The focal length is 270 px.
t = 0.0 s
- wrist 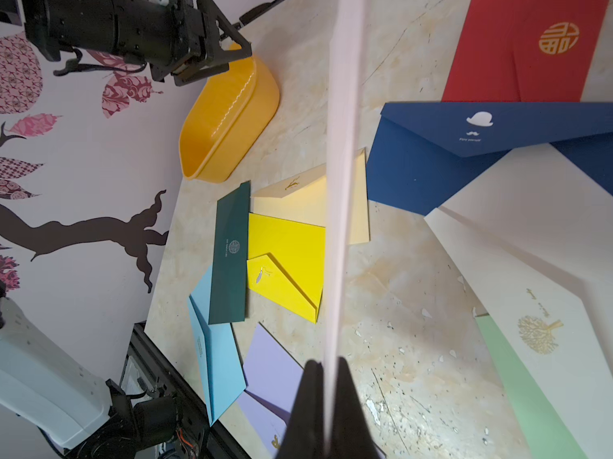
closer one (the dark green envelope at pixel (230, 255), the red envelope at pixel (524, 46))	The red envelope.
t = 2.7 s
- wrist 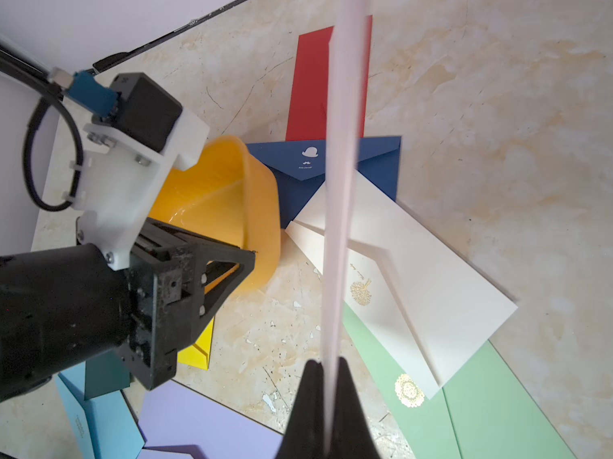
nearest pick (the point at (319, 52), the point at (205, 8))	The point at (319, 52).
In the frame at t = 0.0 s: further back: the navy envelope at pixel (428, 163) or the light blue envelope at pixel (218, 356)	The light blue envelope.
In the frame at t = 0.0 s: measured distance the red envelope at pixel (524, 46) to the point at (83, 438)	65.4 cm.
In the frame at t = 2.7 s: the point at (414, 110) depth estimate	30.3 cm.
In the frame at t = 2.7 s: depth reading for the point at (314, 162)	33.9 cm.
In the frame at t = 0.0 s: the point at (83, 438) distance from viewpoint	38.1 cm.
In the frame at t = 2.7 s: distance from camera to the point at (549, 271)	22.6 cm.
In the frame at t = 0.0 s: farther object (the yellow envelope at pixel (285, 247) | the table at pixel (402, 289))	The yellow envelope.
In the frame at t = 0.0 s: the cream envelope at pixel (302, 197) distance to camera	39.8 cm.
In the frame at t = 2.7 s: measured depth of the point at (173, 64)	51.9 cm.
